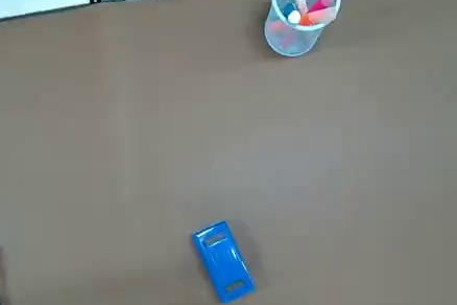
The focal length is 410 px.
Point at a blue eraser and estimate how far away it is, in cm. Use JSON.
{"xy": [215, 241], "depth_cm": 56.5}
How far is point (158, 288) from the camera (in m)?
0.596
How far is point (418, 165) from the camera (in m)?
0.605
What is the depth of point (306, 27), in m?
0.505
